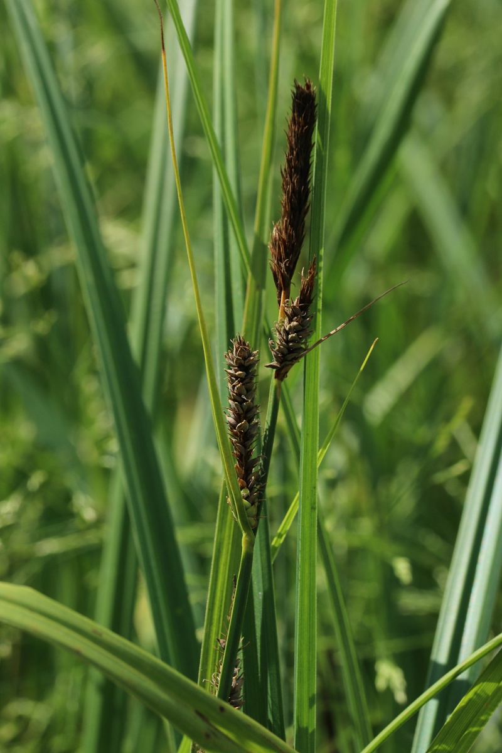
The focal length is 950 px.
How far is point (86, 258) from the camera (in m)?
0.25
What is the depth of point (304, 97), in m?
0.18
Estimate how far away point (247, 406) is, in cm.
17.4
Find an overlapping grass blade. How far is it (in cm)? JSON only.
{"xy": [320, 458], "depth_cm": 19.7}
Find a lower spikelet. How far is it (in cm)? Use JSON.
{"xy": [245, 422], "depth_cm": 17.4}
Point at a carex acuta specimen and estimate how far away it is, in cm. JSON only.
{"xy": [293, 234], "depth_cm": 17.6}
